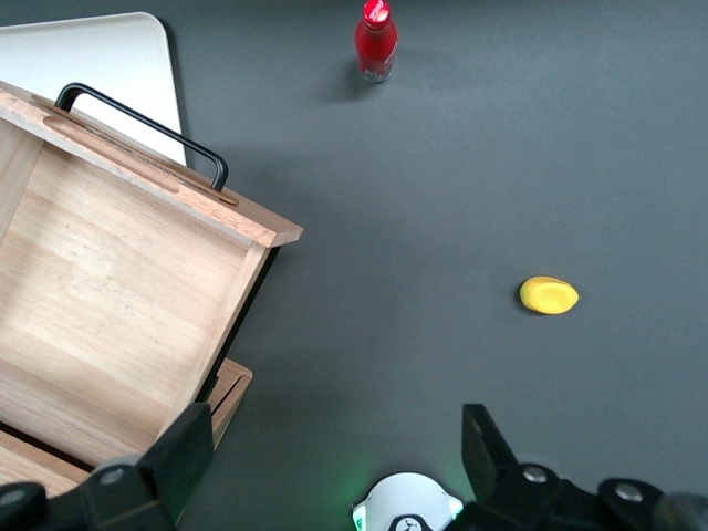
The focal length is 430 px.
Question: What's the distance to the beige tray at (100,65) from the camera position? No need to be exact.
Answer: 63 cm

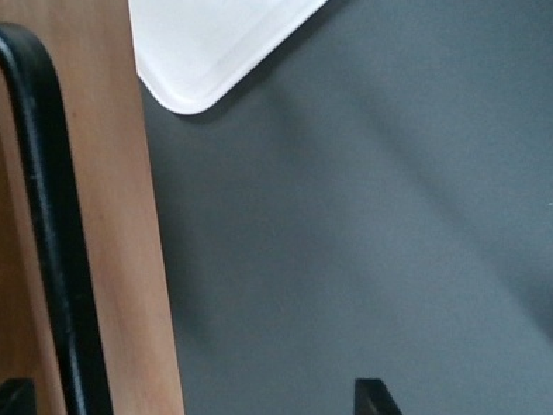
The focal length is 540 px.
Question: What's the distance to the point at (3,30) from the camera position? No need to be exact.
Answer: 12 cm

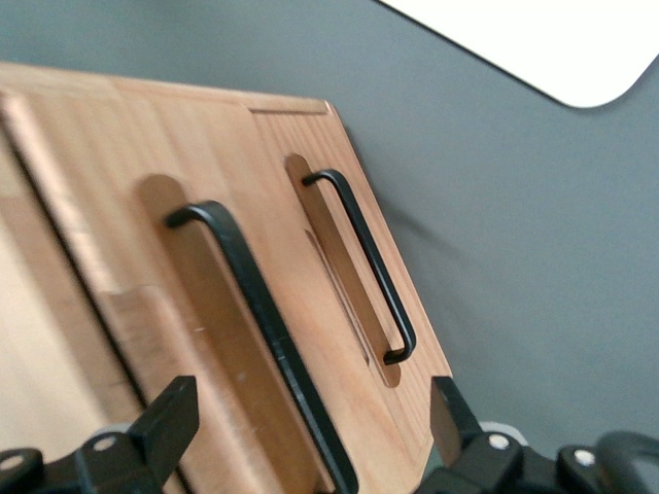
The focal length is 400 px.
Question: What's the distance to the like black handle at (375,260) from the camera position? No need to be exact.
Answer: 31 cm

